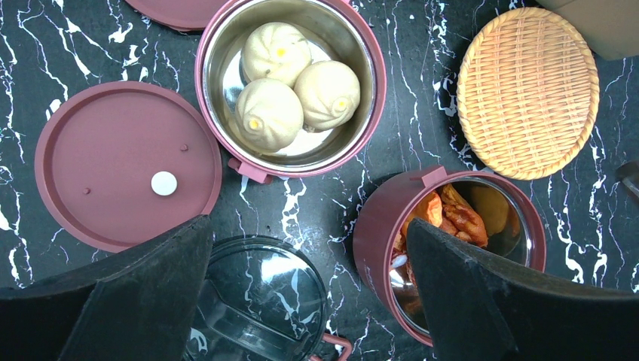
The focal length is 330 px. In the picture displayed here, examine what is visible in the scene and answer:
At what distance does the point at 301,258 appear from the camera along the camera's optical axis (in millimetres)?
319

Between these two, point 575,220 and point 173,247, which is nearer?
point 173,247

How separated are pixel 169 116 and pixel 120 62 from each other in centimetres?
5.9

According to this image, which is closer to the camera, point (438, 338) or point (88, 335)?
point (88, 335)

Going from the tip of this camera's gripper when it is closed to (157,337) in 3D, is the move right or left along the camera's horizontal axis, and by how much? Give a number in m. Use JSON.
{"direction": "left", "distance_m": 0.045}

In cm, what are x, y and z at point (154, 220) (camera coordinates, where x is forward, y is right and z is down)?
(28.7, -14.1, 3.3)

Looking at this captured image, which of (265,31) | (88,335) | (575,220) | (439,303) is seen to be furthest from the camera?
(575,220)

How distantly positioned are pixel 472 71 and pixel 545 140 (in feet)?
0.398

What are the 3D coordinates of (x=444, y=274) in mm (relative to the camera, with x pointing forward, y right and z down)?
(108, 44, 30)

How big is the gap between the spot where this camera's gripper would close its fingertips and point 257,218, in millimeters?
169

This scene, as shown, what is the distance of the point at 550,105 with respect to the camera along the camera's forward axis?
0.360m

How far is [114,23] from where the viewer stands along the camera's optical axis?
0.270 meters

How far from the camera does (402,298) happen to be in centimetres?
32.6

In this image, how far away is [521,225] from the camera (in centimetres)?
27.6

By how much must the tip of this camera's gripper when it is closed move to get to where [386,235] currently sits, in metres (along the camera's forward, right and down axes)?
(0.095, 0.057, 0.021)

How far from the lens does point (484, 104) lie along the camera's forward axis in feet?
1.116

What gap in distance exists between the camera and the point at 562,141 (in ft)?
1.180

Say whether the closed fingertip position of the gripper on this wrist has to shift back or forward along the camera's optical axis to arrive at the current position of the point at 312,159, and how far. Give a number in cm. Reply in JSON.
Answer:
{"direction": "forward", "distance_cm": 13.0}

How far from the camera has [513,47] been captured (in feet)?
1.116

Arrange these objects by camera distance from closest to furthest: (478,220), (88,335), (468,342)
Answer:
(88,335), (468,342), (478,220)

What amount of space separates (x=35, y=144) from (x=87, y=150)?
0.127 ft

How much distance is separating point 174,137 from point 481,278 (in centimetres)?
26.7

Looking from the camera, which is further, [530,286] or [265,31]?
[265,31]

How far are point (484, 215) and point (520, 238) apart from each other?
36 millimetres

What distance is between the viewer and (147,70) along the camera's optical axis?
278 mm

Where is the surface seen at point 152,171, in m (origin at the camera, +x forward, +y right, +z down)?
(0.283, -0.141, -0.011)

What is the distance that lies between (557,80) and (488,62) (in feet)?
0.307
